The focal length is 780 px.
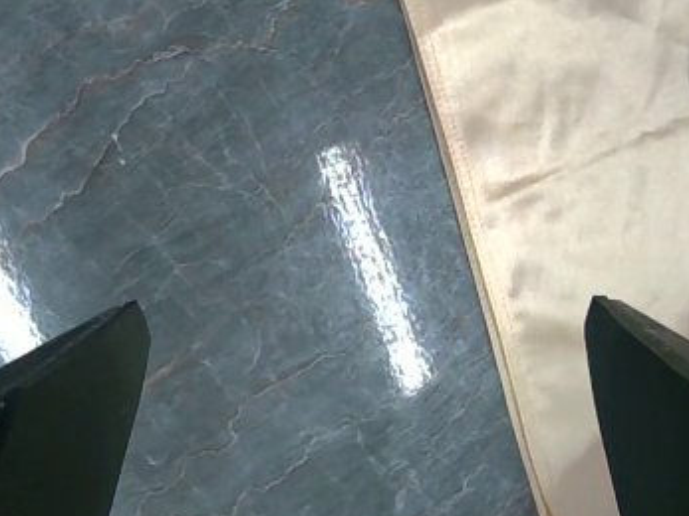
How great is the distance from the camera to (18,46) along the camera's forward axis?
279 mm

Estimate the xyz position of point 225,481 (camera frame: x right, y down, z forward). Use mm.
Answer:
(-48, 91, 323)

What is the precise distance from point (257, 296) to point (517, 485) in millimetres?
154

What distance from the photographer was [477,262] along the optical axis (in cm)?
34.3

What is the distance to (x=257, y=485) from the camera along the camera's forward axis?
1.073 feet

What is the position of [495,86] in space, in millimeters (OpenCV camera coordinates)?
(66, -75, 333)

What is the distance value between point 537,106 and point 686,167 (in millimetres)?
88

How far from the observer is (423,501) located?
35.1cm

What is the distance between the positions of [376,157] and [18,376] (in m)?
0.232

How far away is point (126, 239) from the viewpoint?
0.980 feet

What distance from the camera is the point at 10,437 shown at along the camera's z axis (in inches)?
3.77

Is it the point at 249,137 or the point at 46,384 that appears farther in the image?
the point at 249,137

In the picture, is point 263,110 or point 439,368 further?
point 439,368

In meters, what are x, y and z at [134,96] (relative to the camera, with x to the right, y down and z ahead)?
(-0.079, -0.061, 0.292)

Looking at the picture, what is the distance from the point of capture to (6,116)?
281 millimetres

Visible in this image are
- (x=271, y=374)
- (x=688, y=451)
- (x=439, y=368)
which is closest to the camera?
(x=688, y=451)

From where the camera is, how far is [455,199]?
0.336 m

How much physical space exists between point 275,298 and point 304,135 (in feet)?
0.220

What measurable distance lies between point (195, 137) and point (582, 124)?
0.173 m

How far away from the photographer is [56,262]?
29.2 centimetres

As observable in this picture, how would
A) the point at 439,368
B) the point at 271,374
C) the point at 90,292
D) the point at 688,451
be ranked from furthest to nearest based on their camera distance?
the point at 439,368
the point at 271,374
the point at 90,292
the point at 688,451

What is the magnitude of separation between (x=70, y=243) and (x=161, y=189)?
0.127 ft

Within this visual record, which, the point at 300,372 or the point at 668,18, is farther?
the point at 668,18
